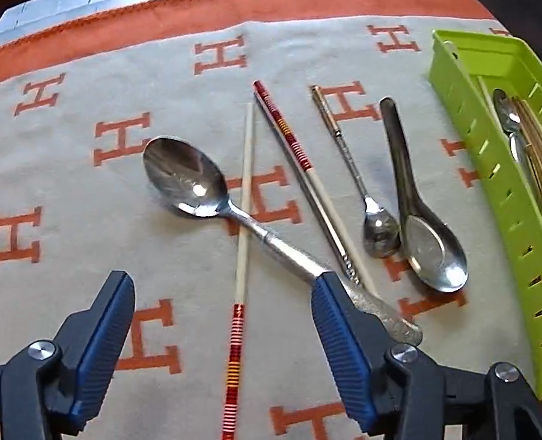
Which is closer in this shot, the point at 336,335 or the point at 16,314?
the point at 336,335

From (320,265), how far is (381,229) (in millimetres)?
47

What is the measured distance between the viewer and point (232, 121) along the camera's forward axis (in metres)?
0.266

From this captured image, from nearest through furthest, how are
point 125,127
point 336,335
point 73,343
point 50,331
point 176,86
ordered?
1. point 73,343
2. point 336,335
3. point 50,331
4. point 125,127
5. point 176,86

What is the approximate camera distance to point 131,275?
0.692ft

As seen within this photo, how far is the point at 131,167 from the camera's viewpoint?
0.246m

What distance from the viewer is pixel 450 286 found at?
7.84 inches

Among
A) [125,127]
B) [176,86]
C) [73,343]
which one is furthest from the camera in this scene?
[176,86]

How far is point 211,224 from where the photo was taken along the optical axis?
228mm

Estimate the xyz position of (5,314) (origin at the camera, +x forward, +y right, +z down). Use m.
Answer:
(0.191, -0.170, 0.067)

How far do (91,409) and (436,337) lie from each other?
0.191 meters

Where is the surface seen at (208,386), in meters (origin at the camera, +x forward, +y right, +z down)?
(0.184, -0.031, 0.091)

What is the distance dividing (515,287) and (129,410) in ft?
0.826

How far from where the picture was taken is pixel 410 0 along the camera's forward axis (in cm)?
36.2

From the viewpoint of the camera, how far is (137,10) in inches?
13.37

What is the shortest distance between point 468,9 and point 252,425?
1.622ft

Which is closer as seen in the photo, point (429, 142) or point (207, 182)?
point (207, 182)

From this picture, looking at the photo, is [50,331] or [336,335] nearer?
[336,335]

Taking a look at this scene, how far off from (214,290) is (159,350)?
4.7 centimetres

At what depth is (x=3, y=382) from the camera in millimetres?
57

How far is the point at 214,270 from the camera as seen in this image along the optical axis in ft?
0.704

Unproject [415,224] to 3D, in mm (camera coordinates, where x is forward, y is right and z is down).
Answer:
(227, 94, 4)

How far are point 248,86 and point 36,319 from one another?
0.233 meters
